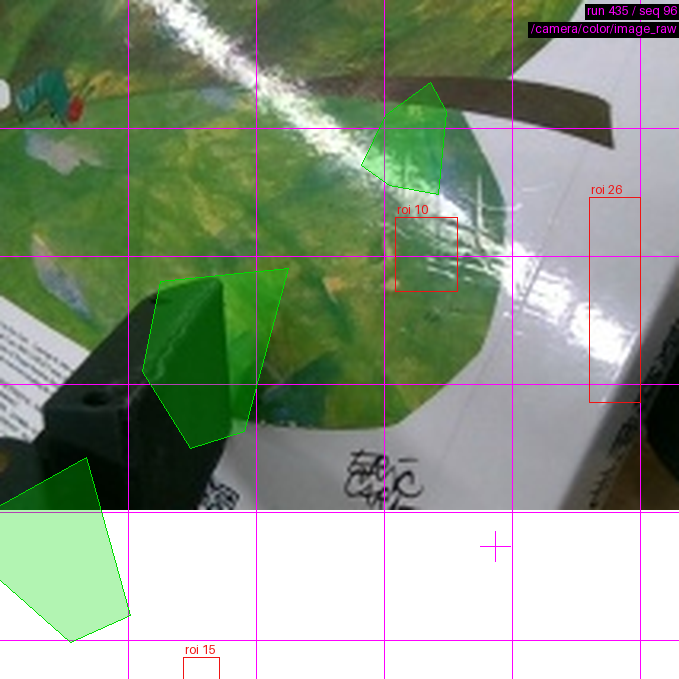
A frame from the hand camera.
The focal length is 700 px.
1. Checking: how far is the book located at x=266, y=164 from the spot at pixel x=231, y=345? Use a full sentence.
Going straight from the book located at x=266, y=164 to the spot at pixel x=231, y=345 covers 2.5 centimeters.
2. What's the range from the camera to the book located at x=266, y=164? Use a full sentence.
From the viewpoint of this photo, the book located at x=266, y=164 is 9.7 centimeters away.
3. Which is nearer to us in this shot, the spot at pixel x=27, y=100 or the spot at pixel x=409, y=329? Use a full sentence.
For the spot at pixel x=27, y=100 versus the spot at pixel x=409, y=329, closer to the camera is the spot at pixel x=409, y=329.
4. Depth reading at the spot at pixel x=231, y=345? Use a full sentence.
As far as I can tell, the spot at pixel x=231, y=345 is 9.4 centimeters from the camera.
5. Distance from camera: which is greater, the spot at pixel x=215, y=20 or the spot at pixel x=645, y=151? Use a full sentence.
As for the spot at pixel x=215, y=20 and the spot at pixel x=645, y=151, the farther away is the spot at pixel x=215, y=20.
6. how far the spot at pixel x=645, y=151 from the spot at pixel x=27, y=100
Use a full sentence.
A straight line from the spot at pixel x=645, y=151 to the spot at pixel x=27, y=100 would be 9.9 centimeters long.
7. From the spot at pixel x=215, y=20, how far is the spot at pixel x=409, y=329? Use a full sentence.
The estimated distance from the spot at pixel x=409, y=329 to the spot at pixel x=215, y=20 is 5.4 centimeters.
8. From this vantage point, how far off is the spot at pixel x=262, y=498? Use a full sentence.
The spot at pixel x=262, y=498 has a depth from the camera of 8.9 centimeters.
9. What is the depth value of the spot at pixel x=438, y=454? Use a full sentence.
As far as I can tell, the spot at pixel x=438, y=454 is 8.0 centimeters from the camera.
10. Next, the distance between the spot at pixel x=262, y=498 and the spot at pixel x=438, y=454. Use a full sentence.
The Euclidean distance from the spot at pixel x=262, y=498 to the spot at pixel x=438, y=454 measures 2.5 centimeters.
